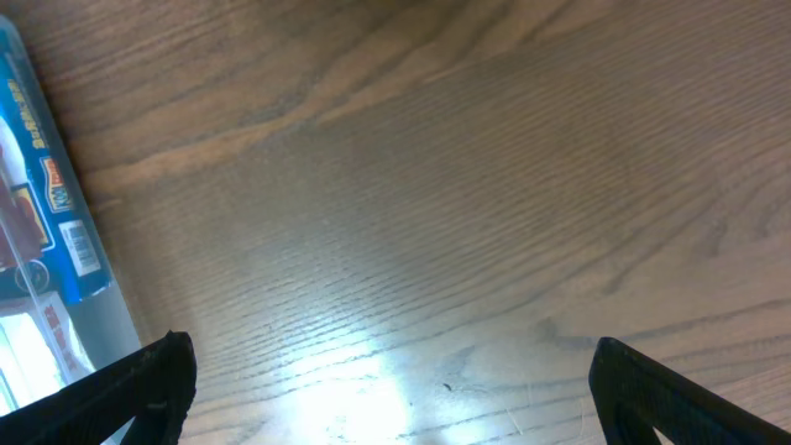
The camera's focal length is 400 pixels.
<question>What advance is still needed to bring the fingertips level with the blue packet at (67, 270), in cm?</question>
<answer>13.2cm</answer>
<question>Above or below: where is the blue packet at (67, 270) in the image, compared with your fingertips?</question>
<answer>above</answer>
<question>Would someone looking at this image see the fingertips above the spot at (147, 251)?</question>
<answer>no</answer>
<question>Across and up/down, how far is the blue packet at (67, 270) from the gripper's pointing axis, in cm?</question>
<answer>left by 19.6cm / down by 5.5cm</answer>
